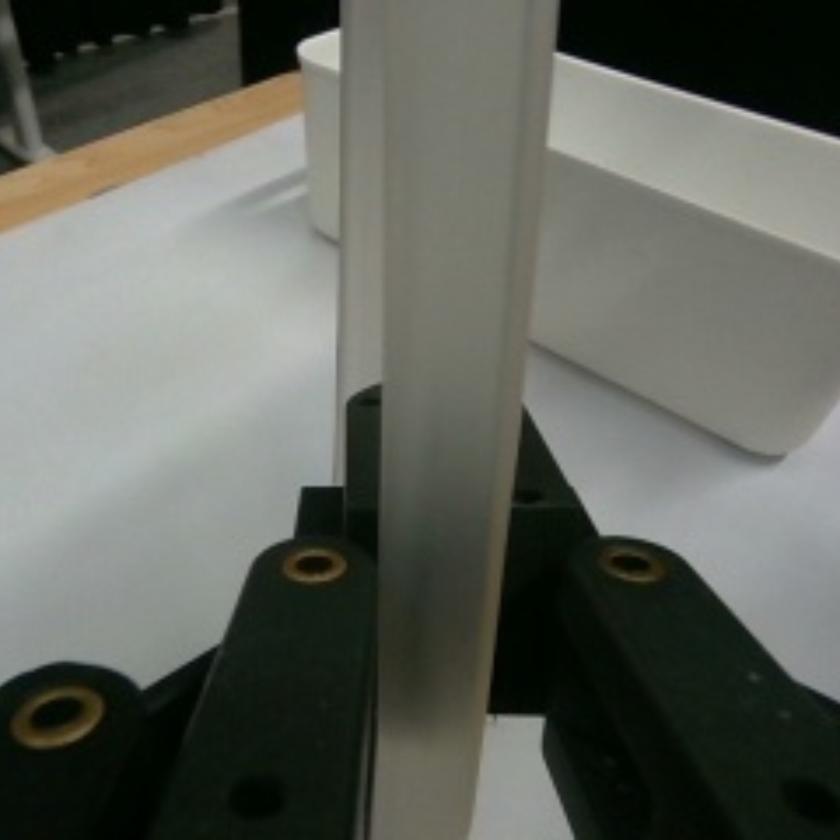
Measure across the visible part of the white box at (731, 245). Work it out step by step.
True span ≈ 13.5 cm
Edge pixels: (680, 413), (771, 119)
Span in pixels = √((771 − 680)² + (413 − 119)²) = 308 px
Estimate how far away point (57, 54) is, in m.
2.148
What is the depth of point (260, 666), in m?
0.061
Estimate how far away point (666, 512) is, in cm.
28.9
